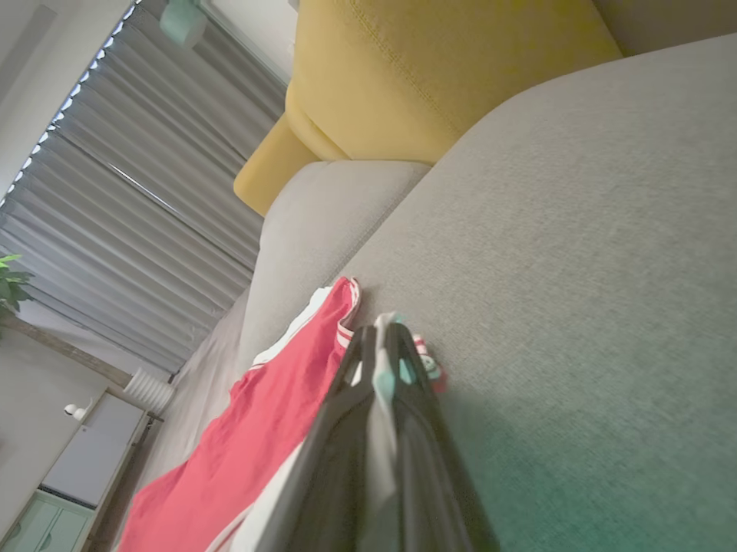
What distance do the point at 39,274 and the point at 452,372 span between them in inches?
173.83

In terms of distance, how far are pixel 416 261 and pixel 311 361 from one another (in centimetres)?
12.1

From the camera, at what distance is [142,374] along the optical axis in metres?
3.149

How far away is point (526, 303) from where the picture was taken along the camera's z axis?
0.200 meters

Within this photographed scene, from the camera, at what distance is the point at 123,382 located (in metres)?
3.154

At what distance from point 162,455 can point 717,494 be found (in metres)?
2.763

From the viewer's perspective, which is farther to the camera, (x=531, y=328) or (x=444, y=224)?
(x=444, y=224)

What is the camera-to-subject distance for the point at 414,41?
53.7 cm

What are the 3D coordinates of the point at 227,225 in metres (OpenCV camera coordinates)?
(-1.334, -0.478, 3.672)

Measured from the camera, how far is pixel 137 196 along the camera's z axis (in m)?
3.447

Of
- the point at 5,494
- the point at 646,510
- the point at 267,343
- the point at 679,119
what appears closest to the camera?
the point at 646,510

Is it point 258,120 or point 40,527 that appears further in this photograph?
point 258,120

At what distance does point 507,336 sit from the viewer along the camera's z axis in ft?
0.641

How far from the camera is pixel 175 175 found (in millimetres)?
3468

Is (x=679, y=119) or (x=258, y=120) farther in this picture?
(x=258, y=120)

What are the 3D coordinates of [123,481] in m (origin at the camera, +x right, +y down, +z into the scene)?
(-1.793, 1.502, 2.656)

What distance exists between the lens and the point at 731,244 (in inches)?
5.62

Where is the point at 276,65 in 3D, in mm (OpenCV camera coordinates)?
(-695, -1596, 3008)

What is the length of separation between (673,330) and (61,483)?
282.6cm

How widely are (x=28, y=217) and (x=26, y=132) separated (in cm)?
70.8

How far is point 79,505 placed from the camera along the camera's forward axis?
1959mm

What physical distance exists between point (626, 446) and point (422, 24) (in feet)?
1.853

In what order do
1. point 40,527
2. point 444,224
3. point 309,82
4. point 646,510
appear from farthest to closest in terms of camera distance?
point 40,527 > point 309,82 > point 444,224 > point 646,510
